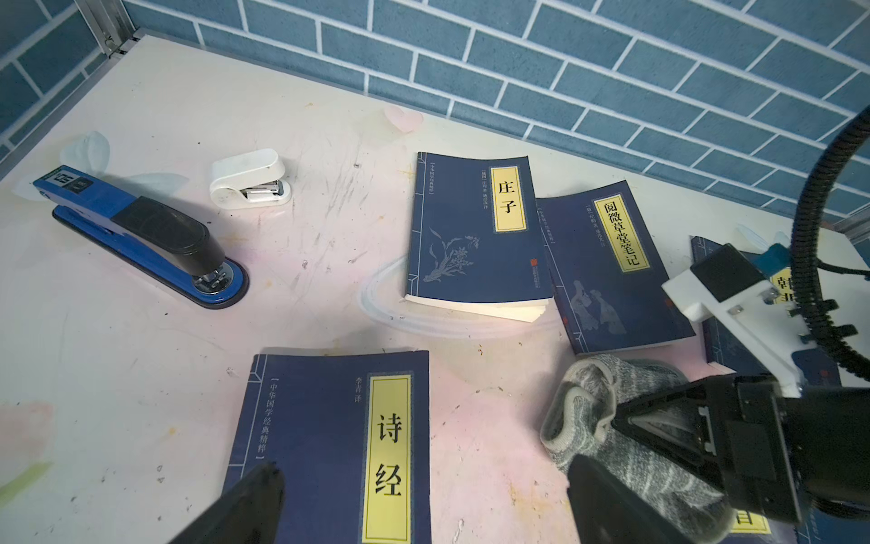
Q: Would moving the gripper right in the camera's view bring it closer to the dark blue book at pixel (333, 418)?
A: no
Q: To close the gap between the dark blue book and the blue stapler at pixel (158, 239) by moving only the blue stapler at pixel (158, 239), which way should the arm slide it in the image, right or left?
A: right
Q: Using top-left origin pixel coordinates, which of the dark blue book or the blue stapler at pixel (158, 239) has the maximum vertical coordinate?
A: the dark blue book
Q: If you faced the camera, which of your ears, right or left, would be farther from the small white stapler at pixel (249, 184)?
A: left
